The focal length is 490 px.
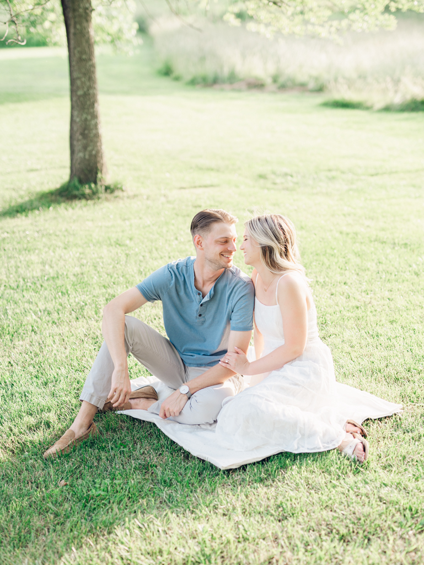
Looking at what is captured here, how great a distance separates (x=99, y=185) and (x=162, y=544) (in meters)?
8.13

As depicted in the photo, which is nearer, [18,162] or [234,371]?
[234,371]

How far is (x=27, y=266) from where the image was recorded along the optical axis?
21.6 ft

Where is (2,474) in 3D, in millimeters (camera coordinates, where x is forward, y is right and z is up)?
(3086, -1309, -1200)

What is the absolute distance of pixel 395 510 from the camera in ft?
8.65

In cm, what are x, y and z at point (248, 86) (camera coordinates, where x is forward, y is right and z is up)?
(2608, 195, 1035)

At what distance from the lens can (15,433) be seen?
348 centimetres

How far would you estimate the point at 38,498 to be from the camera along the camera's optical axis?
2.86 m

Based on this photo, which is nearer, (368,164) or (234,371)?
(234,371)

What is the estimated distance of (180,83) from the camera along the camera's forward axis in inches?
1141

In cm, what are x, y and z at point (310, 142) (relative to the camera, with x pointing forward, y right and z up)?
(1470, 292, 418)

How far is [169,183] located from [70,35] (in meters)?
3.37

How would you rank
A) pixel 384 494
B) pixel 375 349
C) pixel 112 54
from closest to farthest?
pixel 384 494 < pixel 375 349 < pixel 112 54

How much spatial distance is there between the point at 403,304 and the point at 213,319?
2.65m

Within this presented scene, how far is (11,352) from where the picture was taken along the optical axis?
4.59 m

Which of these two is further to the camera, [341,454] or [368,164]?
[368,164]

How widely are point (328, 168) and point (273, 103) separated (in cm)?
1090

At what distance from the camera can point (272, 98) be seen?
2280cm

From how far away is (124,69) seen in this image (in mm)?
34438

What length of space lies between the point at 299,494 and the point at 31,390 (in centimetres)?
232

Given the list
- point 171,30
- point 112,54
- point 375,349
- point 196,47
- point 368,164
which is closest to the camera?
point 375,349

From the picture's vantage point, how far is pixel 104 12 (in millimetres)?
12914

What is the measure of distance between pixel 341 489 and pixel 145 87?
27.9 metres
